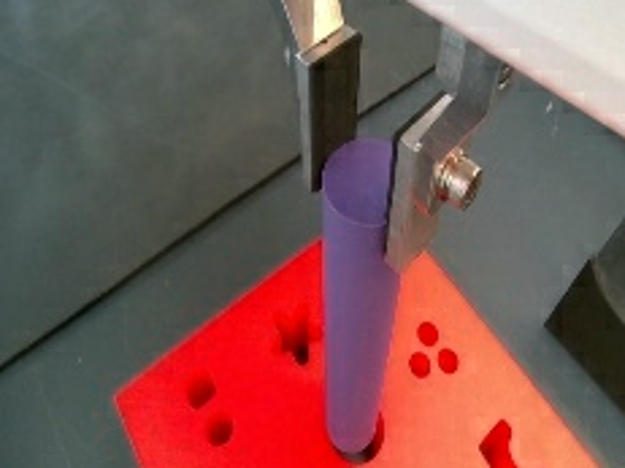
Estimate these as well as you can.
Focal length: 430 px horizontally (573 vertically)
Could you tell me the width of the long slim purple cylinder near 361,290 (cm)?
2.7 cm
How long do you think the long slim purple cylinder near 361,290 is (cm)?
14.3 cm
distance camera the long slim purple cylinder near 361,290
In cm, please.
15.6 cm
